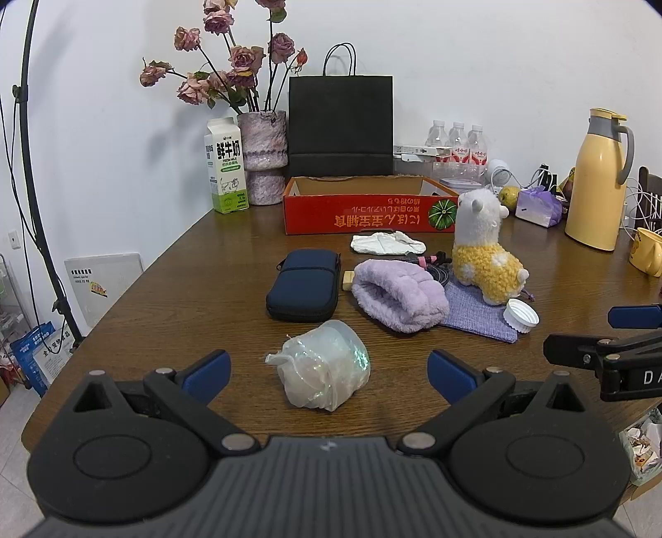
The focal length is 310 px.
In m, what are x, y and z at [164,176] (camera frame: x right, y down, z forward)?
(-0.506, -0.302, 0.815)

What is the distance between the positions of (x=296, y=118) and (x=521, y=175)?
72.1cm

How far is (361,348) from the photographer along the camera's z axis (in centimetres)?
20.2

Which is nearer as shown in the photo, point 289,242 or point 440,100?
point 289,242

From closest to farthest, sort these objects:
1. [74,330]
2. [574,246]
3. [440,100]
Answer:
[574,246]
[74,330]
[440,100]

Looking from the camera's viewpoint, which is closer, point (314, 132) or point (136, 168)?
point (314, 132)

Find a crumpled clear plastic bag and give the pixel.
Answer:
(321, 364)

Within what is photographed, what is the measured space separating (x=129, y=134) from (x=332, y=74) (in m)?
0.642

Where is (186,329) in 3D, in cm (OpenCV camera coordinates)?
(-15.1, 5.7, 30.0)

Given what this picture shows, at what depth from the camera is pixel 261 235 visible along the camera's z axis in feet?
1.805

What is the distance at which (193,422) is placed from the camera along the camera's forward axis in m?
0.064

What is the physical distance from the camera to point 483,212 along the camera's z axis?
0.992 feet

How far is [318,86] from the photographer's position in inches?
25.12

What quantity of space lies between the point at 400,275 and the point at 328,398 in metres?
0.139

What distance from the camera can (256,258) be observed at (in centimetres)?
46.1

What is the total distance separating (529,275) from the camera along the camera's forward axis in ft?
1.284

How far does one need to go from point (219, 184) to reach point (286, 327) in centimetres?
50.0

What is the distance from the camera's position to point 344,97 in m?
0.648
